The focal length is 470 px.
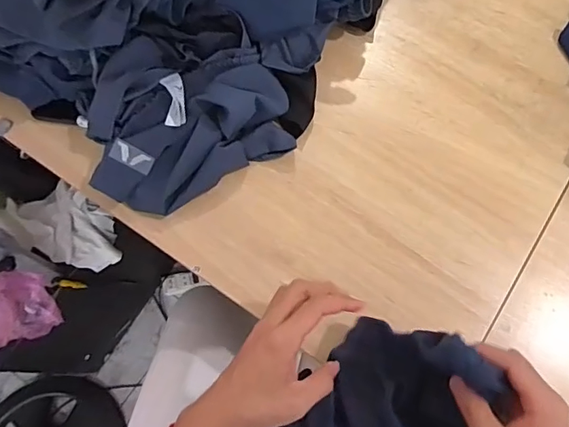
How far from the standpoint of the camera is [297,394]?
431 mm

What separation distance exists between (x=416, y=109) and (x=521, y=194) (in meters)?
0.188

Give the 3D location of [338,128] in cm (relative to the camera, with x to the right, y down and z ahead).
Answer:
(8.0, -12.2, 66.5)

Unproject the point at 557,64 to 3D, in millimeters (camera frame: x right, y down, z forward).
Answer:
(419, -228, 678)

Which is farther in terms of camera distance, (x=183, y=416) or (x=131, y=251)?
(x=131, y=251)

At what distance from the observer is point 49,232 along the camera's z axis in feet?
3.302

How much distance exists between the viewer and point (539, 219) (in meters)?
0.603

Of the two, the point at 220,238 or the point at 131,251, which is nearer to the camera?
the point at 220,238

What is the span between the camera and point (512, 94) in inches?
26.23

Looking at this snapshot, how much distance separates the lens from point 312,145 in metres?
0.659

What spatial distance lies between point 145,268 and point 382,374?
42.15 inches

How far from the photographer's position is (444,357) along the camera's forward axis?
401 millimetres

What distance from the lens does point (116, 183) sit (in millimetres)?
630

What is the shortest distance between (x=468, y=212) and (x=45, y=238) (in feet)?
2.702

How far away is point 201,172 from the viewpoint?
0.626 m

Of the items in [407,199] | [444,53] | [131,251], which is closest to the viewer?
[407,199]

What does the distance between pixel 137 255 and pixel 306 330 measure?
3.551ft

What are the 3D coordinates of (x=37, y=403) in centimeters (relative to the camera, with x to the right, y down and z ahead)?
(-65.7, 51.1, 136.8)

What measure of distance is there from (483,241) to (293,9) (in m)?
0.398

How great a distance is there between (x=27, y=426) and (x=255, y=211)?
1.100m

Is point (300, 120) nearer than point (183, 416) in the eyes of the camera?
No

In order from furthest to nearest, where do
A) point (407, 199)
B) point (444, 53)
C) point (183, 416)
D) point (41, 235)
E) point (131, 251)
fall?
point (131, 251) > point (41, 235) > point (444, 53) > point (407, 199) > point (183, 416)

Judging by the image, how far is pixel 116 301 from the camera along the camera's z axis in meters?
1.415
